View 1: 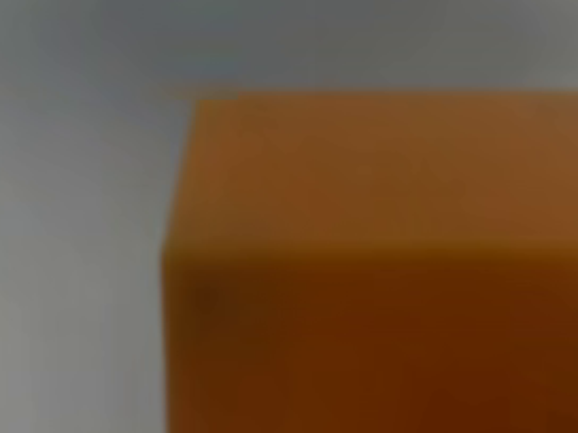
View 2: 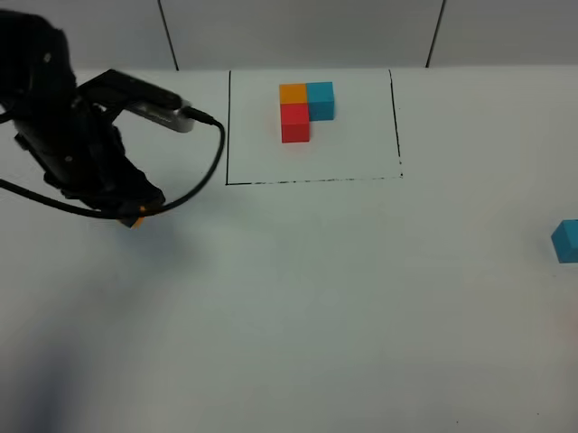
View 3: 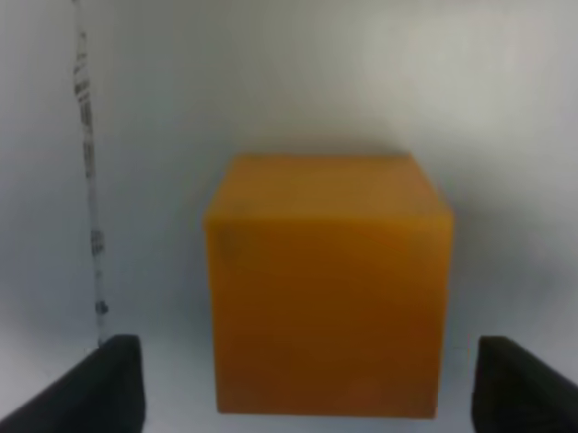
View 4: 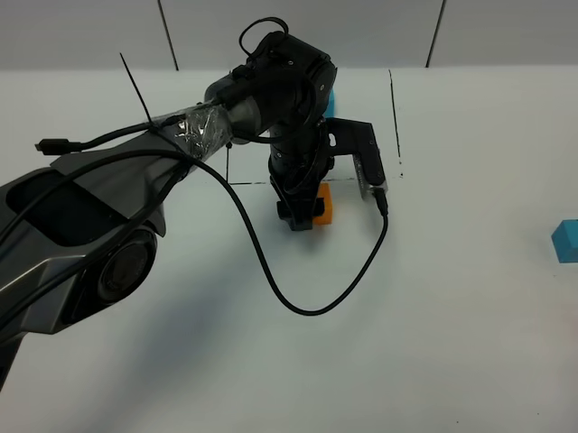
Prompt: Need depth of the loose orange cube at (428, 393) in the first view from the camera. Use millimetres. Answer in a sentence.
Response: Along the camera's viewing axis, the loose orange cube at (428, 393) in the first view is 94 mm out.

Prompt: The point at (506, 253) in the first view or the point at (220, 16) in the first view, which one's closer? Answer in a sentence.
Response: Of the point at (220, 16) in the first view and the point at (506, 253) in the first view, the one in front from the camera's view is the point at (506, 253) in the first view.

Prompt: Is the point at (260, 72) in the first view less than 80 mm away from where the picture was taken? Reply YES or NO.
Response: NO.

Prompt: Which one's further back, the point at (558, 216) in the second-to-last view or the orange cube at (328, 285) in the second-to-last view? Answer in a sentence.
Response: From the camera's viewpoint, the farther of the point at (558, 216) in the second-to-last view and the orange cube at (328, 285) in the second-to-last view is the point at (558, 216) in the second-to-last view.

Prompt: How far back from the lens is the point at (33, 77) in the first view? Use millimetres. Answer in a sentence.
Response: The estimated depth of the point at (33, 77) in the first view from the camera is 174 mm.

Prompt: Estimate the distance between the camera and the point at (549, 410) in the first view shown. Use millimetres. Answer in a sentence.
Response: The photo places the point at (549, 410) in the first view shown at a depth of 95 mm.

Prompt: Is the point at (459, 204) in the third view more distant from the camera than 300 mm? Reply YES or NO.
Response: NO.

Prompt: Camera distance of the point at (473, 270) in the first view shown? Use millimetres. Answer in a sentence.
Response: Looking through the camera, the point at (473, 270) in the first view shown is about 91 mm away.

